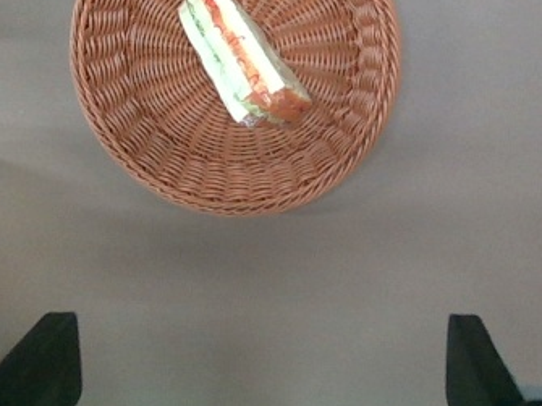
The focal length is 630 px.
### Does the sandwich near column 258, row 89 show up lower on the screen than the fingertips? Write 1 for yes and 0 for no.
0

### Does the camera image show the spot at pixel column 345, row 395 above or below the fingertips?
below

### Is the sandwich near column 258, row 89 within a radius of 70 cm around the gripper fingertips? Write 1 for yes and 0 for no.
1

